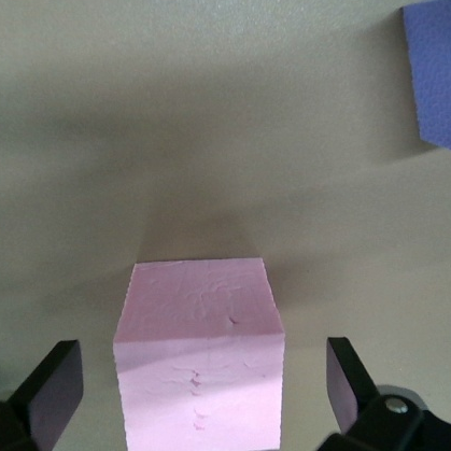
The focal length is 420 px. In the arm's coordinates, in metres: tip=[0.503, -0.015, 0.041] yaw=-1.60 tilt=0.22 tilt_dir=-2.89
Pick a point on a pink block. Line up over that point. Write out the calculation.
Pink block: pixel (199, 338)
Spot straight below the gripper: (204, 345)
Error right in the image ≈ -0.001 m
Error up in the image ≈ 0.016 m
Image right, in the arm's axes = (cos(yaw), sin(yaw)) = (cos(-1.60), sin(-1.60)) = (-0.029, -1.000)
Image up, in the arm's axes = (-sin(yaw), cos(yaw)) = (1.000, -0.029)
Move = error right × image right + error up × image up = -0.001 × (-0.029, -1.000) + 0.016 × (1.000, -0.029) = (0.016, 0.001) m
Goal = tip + move = (0.503, -0.015) + (0.016, 0.001) = (0.519, -0.014) m
Distance to move = √(0.016² + 0.001²) = 0.016 m
Lined up before moving (within 0.02 m)? 0.016 < 0.02, so yes
